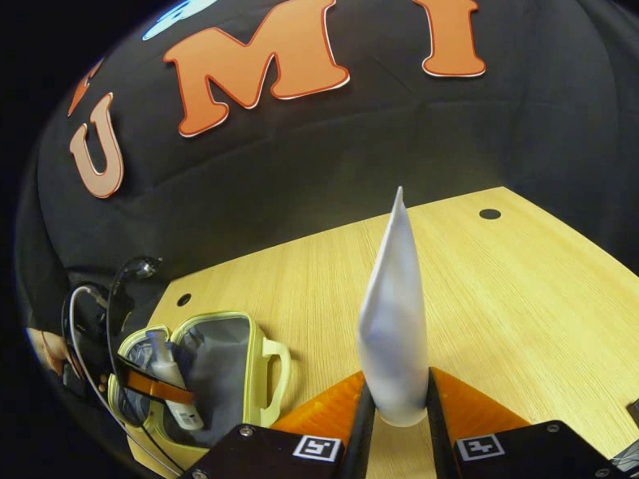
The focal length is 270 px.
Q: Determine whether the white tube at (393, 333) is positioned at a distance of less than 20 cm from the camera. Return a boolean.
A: True
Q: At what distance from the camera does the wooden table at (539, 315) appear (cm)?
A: 27.0 cm.
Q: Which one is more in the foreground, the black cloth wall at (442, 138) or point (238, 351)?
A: Point (238, 351).
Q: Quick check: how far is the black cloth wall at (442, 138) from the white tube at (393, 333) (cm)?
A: 60.5 cm.
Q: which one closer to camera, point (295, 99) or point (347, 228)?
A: Point (295, 99).
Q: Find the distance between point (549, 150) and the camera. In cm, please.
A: 49.6 cm.
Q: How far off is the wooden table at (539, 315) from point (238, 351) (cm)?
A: 50.7 cm.
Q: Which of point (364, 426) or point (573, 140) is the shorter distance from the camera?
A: Point (364, 426).
